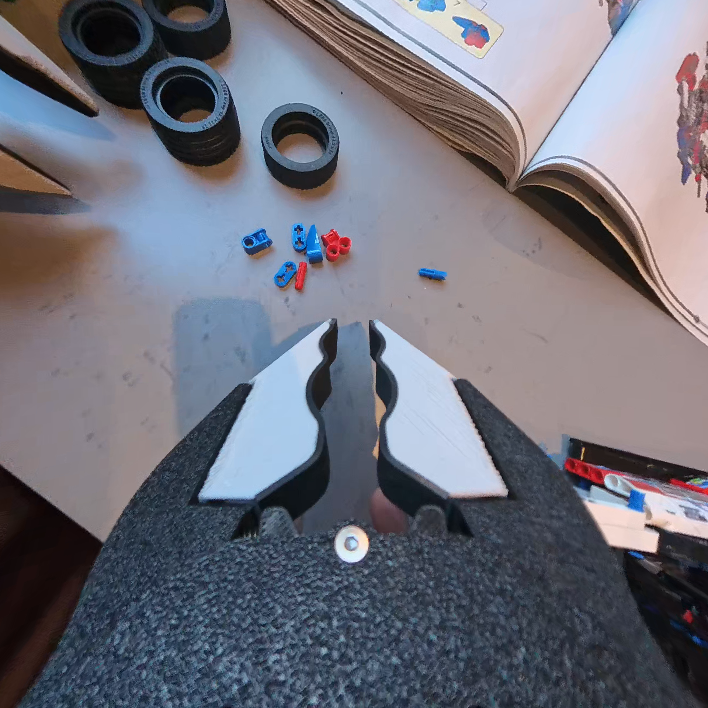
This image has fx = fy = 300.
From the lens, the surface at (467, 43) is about 16.4 cm away.
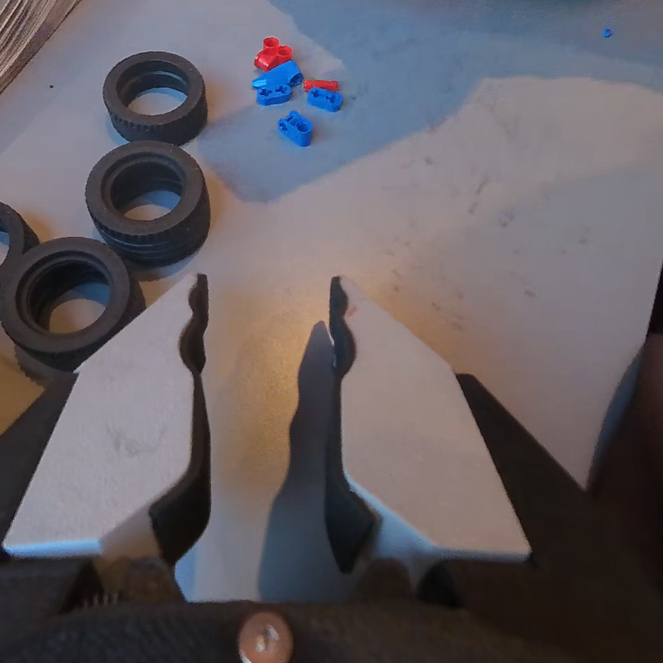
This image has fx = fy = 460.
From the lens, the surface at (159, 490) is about 6.7 cm away.
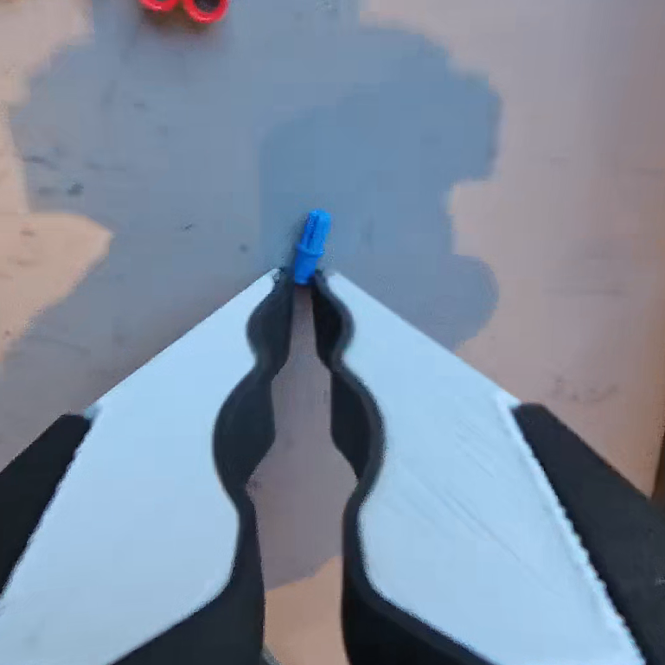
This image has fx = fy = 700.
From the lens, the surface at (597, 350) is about 17.4 cm away.
